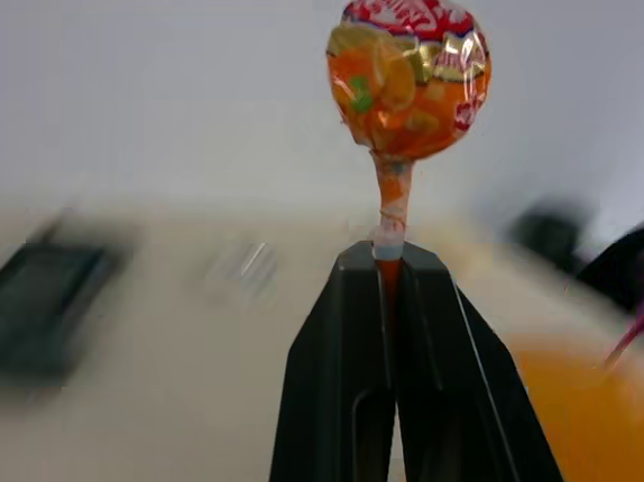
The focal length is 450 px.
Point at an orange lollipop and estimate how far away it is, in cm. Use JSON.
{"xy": [407, 68], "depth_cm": 7.6}
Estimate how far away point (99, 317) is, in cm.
38.1
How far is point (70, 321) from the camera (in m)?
0.361
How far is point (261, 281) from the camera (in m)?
0.492
